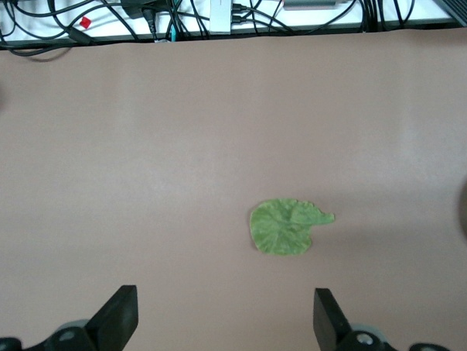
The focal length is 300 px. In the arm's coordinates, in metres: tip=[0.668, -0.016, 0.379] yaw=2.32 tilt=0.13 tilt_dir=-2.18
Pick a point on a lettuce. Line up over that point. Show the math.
Lettuce: pixel (280, 228)
Where the gripper would land: (245, 230)
Gap right in the image ≈ 0.062 m
Gap up in the image ≈ 0.002 m
Image right, in the arm's axes = (cos(yaw), sin(yaw)) = (cos(2.32), sin(2.32)) = (-0.681, 0.732)
Image up, in the arm's axes = (-sin(yaw), cos(yaw)) = (-0.732, -0.681)
Move = gap right × image right + gap up × image up = 0.062 × (-0.681, 0.732) + 0.002 × (-0.732, -0.681) = (-0.044, 0.044) m
Target = tip + move = (0.668, -0.016) + (-0.044, 0.044) = (0.624, 0.028) m
Length of the move = √((-0.044)² + 0.044²) = 0.062 m
Lined up before the move (within 0.02 m)? 0.062 ≥ 0.02, so no
